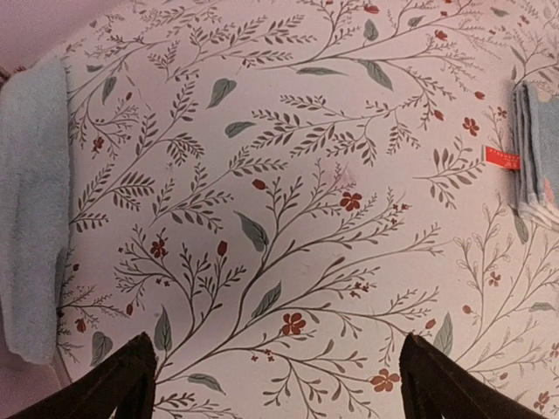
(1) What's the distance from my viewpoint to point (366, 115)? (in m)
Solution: Close to 0.214 m.
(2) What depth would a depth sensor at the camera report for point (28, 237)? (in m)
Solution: I'd estimate 0.177 m.
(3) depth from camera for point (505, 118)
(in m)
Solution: Its depth is about 0.206 m.
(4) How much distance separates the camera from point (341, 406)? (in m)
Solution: 0.165 m, roughly.
